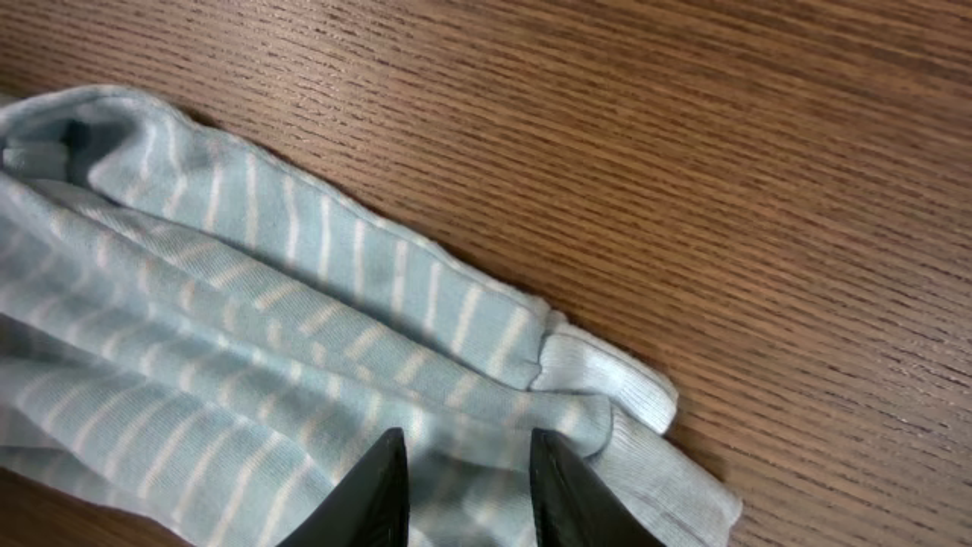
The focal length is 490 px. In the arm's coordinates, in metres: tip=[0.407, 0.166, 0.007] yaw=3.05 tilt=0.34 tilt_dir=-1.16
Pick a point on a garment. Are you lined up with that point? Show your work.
Garment: pixel (240, 327)
Going straight down, the gripper lands at: (489, 428)
Offset right in the picture ≈ -0.058 m
Offset up in the picture ≈ 0.019 m
Picture right, in the arm's axes = (cos(yaw), sin(yaw)) = (cos(3.05), sin(3.05)) = (-0.996, 0.091)
Picture up, in the arm's axes = (-sin(yaw), cos(yaw)) = (-0.091, -0.996)
Move = offset right * picture right + offset up * picture up = -0.058 * (-0.996, 0.091) + 0.019 * (-0.091, -0.996) = (0.056, -0.024) m
Goal = tip + move = (0.407, 0.166) + (0.056, -0.024) = (0.463, 0.142) m
Length of the move = sqrt(0.056^2 + (-0.024)^2) = 0.061 m
Lined up (within 0.02 m)? 0.061 >= 0.02, so no
